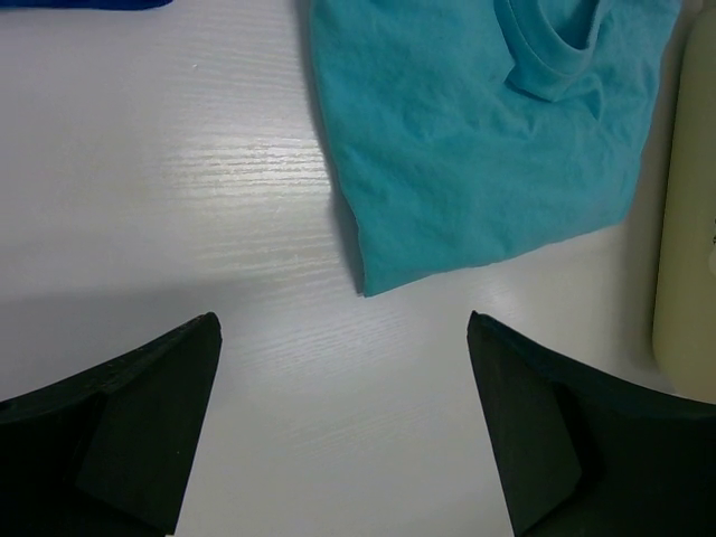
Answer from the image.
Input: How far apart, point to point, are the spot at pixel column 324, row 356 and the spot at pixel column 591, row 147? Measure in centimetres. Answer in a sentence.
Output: Measured point to point, the spot at pixel column 324, row 356 and the spot at pixel column 591, row 147 are 23.3 cm apart.
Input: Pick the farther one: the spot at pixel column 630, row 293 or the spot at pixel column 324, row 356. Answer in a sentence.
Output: Ranking the spot at pixel column 630, row 293 and the spot at pixel column 324, row 356 by depth, the farther comes out as the spot at pixel column 630, row 293.
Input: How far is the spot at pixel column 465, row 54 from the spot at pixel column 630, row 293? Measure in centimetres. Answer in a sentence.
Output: The Euclidean distance from the spot at pixel column 465, row 54 to the spot at pixel column 630, row 293 measures 31.1 cm.
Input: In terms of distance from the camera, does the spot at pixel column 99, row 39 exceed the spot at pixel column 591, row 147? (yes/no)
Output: No.
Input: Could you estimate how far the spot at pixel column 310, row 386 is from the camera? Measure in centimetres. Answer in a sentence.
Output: The spot at pixel column 310, row 386 sits 25.2 cm from the camera.
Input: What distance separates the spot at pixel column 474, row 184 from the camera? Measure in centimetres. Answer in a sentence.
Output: The z-distance from the camera to the spot at pixel column 474, row 184 is 24.8 cm.
